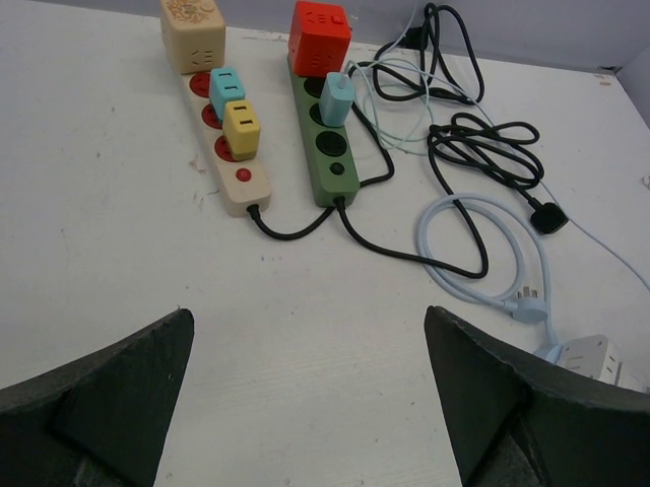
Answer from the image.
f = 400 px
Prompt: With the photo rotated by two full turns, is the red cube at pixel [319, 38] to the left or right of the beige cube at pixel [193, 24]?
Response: right

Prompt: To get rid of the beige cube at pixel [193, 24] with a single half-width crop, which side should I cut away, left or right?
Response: left

